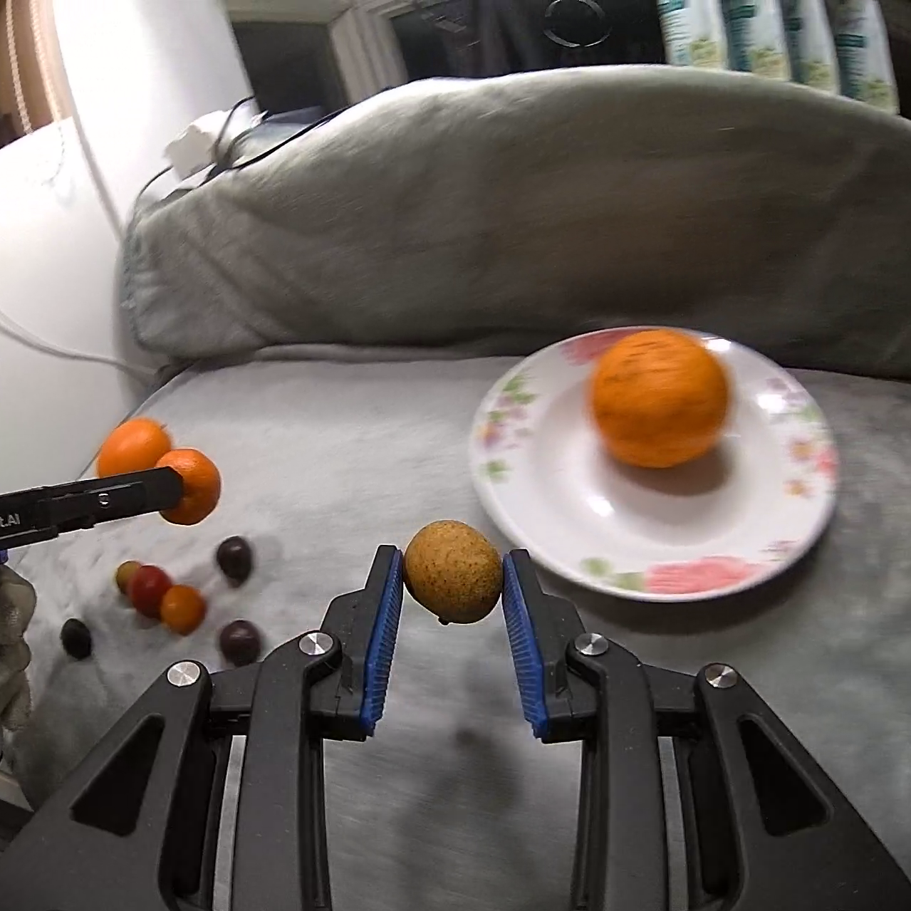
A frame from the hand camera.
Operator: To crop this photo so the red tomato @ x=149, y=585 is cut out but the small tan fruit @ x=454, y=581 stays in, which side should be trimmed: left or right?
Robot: left
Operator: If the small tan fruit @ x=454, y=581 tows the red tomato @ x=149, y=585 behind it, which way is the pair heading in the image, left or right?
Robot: right
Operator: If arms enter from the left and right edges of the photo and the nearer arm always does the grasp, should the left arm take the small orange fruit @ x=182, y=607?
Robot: yes
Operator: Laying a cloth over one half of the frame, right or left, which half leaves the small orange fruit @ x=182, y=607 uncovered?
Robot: right
